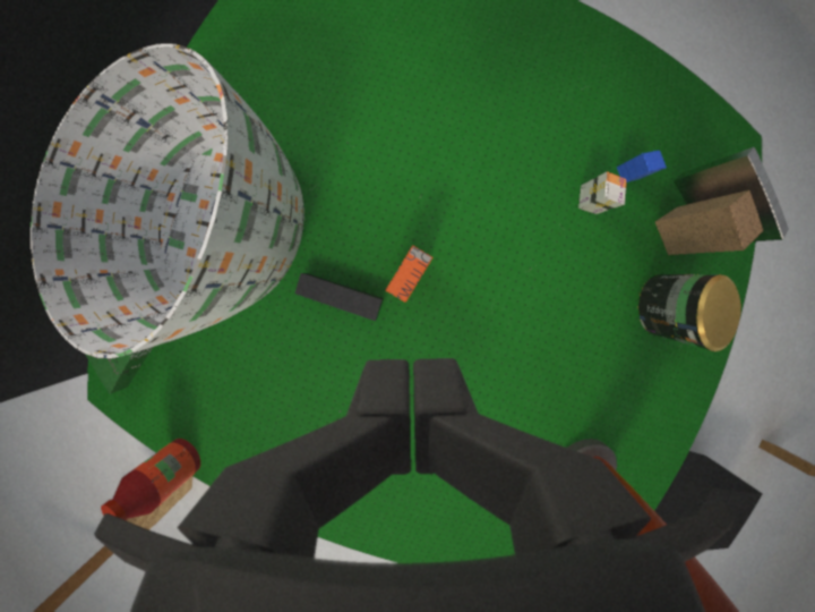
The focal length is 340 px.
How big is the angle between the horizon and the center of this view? 85 degrees
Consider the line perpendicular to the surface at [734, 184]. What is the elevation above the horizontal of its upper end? 0 degrees
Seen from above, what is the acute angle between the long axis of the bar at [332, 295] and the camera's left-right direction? 18 degrees
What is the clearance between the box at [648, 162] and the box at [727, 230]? 0.055 m
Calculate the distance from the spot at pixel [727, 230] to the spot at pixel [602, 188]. 0.138 m
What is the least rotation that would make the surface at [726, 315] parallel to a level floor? 0 degrees
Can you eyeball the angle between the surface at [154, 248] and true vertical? 10 degrees
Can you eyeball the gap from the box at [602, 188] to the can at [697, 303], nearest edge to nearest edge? 0.101 m
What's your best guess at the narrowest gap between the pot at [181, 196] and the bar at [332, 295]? 0.017 m
